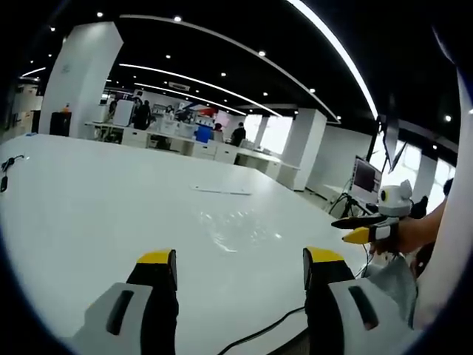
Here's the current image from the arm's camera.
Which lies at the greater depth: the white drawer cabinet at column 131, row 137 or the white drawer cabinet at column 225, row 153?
the white drawer cabinet at column 225, row 153
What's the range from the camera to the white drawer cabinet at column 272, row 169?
3.370 m
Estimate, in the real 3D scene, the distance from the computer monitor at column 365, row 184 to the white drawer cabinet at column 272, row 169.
2.622 m
